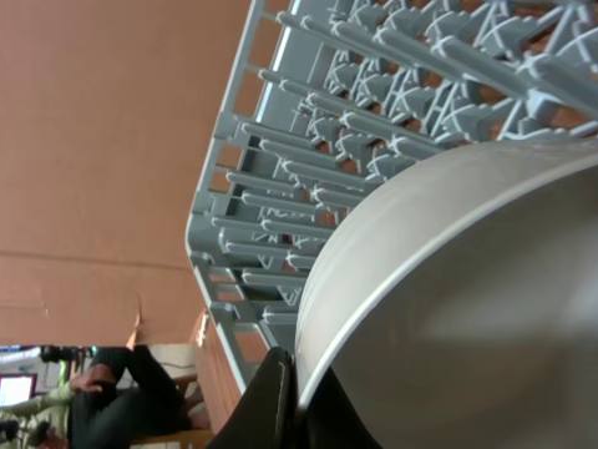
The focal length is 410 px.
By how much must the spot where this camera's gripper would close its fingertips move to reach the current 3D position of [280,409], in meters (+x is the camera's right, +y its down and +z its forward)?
(-0.001, -0.004, -0.029)

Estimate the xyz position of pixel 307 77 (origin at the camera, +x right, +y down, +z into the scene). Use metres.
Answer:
(0.008, -0.155, 0.430)

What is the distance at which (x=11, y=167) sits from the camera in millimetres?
453

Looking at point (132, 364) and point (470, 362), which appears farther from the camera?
point (132, 364)

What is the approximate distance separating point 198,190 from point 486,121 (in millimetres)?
320

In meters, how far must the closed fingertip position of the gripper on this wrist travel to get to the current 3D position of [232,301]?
0.316

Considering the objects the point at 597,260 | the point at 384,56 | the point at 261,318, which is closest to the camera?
the point at 597,260

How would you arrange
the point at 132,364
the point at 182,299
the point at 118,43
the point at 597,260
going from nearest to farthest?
the point at 597,260, the point at 118,43, the point at 182,299, the point at 132,364

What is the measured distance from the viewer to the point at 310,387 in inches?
2.74

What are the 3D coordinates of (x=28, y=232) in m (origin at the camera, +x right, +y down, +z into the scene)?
(-0.334, 0.010, 0.492)

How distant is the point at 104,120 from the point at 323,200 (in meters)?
0.286

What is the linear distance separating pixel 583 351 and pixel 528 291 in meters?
0.026

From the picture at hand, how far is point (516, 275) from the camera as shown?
13.6cm

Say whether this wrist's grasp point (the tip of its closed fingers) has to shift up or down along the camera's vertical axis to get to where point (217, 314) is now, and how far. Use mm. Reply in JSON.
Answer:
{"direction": "down", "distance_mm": 52}

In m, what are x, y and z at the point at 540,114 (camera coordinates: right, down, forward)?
(0.136, -0.062, 0.228)

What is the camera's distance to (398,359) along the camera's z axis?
0.141m

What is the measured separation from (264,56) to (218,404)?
0.485m

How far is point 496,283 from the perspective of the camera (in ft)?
0.452

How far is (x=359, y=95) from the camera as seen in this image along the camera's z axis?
369mm

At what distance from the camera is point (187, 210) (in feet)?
1.858

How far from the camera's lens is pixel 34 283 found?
0.523 metres

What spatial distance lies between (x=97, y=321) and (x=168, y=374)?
171.8 centimetres

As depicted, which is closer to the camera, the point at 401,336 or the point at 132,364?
the point at 401,336

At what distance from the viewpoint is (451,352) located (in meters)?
0.145

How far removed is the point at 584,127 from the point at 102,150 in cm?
47.6

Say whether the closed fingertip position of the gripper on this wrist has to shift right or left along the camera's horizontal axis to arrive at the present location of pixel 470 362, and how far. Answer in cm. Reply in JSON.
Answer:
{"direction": "right", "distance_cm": 6.3}

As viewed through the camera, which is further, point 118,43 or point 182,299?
point 182,299
